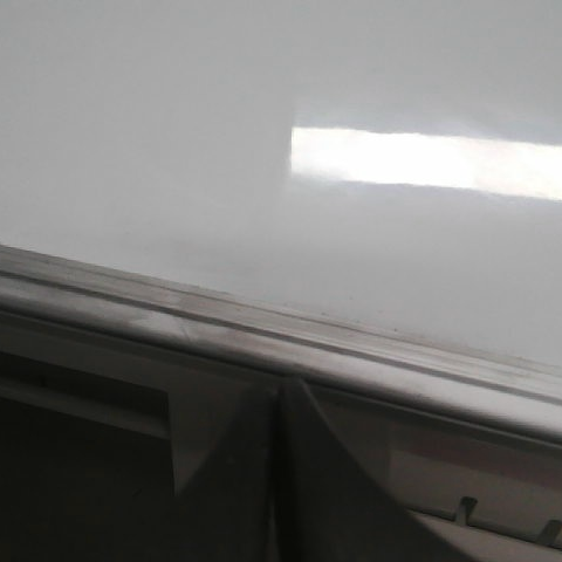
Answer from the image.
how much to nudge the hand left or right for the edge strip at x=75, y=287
Roughly 6.6 centimetres to the left for the edge strip at x=75, y=287.
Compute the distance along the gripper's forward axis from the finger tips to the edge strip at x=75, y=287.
The edge strip at x=75, y=287 is 7.8 centimetres ahead.
